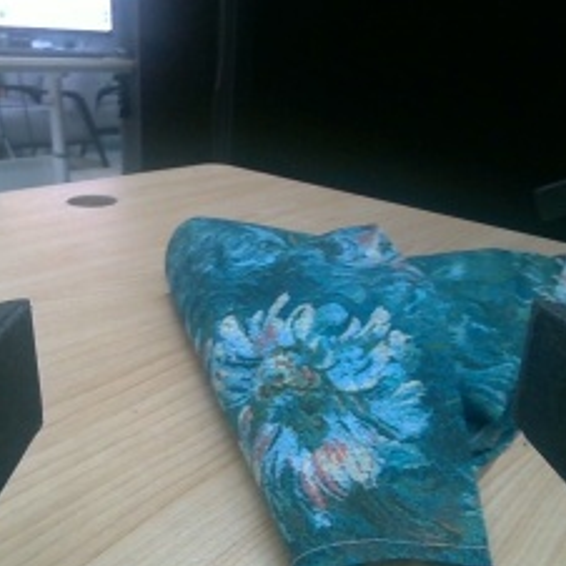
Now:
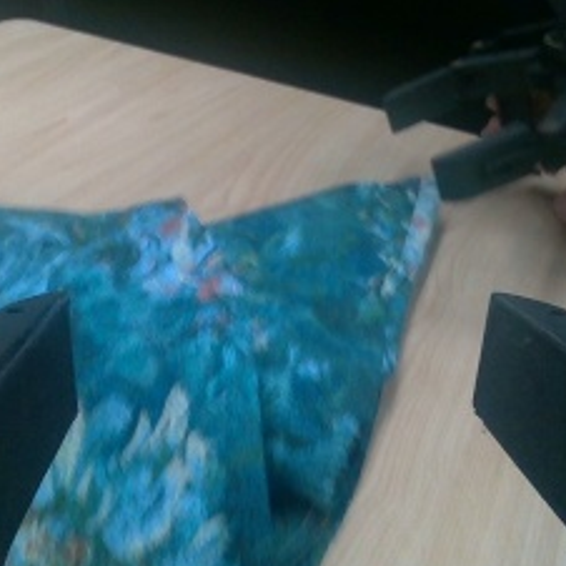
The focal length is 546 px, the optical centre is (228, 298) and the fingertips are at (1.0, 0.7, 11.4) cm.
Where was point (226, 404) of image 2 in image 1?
[420, 317]
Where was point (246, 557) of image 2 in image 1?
[439, 407]
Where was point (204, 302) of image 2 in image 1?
[398, 269]
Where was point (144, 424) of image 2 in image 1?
[356, 323]
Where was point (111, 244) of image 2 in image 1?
[321, 241]
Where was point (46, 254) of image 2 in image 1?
[269, 249]
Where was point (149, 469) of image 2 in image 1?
[360, 347]
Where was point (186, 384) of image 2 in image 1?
[388, 306]
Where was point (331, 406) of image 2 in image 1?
[502, 347]
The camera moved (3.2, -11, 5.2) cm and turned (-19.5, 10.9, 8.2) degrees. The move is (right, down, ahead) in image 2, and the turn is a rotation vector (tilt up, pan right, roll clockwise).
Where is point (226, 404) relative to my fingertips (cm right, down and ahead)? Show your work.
Same point in image 1: (420, 317)
Lens distortion: small
With the camera's turn undone = (420, 317) rotated by (19.5, -10.9, -8.2) degrees = (303, 108)
Disparity in y = 108 - 404 = -296 px
Pixels from centre = 108 - 298 = -190 px
Depth = (focal length × move down - pixels from centre × move ahead) / disparity = (546 × (-11) - (-190) × 5.2) / (-296) = (-6006 - (-988)) / (-296) = -5018 / (-296) = 17.0 cm
Right of the camera = (x - centre x) × depth / focal length = (226 - 228) × 17.0 / 546 = -0.1 cm
Down from the camera = (y - centre y) × depth / focal length = (404 - 298) × 17.0 / 546 = 3.3 cm
From the fingertips = (right, down, depth) - fingertips = (-0.1, 3.3, 17.0) - (1.0, 0.7, 11.4) = (-1.1, 2.6, 5.6) cm
Between the fingers? no
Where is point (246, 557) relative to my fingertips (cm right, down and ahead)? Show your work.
Same point in image 1: (439, 407)
Lens distortion: small
With the camera's turn undone = (439, 407) rotated by (19.5, -10.9, -8.2) degrees = (325, 196)
Disparity in y = 196 - 557 = -361 px
Pixels from centre = 196 - 298 = -102 px
Depth = (focal length × move down - pixels from centre × move ahead) / disparity = (546 × (-11) - (-102) × 5.2) / (-361) = (-6006 - (-530.4)) / (-361) = -5475.6 / (-361) = 15.2 cm
Right of the camera = (x - centre x) × depth / focal length = (246 - 228) × 15.2 / 546 = 0.5 cm
Down from the camera = (y - centre y) × depth / focal length = (557 - 298) × 15.2 / 546 = 7.2 cm
From the fingertips = (right, down, depth) - fingertips = (0.5, 7.2, 15.2) - (1.0, 0.7, 11.4) = (-0.5, 6.5, 3.8) cm
Between the fingers? no
